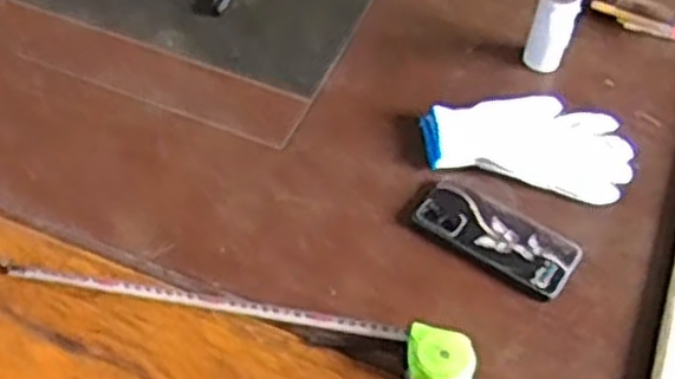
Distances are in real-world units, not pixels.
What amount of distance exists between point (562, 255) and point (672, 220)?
14.0 cm

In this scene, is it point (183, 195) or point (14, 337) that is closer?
point (14, 337)

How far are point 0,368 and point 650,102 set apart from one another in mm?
740

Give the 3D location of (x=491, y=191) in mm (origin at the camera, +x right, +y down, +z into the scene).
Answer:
(156, 2, 945)

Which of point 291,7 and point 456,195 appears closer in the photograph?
point 456,195

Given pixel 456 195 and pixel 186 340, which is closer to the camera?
pixel 186 340

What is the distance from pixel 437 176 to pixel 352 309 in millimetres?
179

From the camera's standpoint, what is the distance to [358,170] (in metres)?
0.959

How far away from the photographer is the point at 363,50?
1.084 metres

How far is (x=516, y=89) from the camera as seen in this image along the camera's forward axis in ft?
3.489

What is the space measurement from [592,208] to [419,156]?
0.183 m

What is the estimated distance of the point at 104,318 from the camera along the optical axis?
2.732 ft

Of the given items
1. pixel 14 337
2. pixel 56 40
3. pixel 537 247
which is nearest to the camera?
pixel 14 337

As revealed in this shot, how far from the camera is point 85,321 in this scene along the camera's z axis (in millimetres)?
830

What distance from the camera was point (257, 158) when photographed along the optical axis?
0.960 meters

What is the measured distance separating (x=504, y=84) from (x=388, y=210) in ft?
0.774

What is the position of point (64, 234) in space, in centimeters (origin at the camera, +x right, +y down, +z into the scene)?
(-26.5, 4.4, 89.0)

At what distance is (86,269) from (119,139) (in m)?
0.159

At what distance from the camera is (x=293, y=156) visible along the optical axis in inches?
38.12

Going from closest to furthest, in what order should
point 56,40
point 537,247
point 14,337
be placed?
point 14,337 → point 537,247 → point 56,40

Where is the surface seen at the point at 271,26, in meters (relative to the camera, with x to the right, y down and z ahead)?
(-0.080, -0.196, 1.106)

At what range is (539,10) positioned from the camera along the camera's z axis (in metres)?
1.042

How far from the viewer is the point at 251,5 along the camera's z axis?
1.126 m
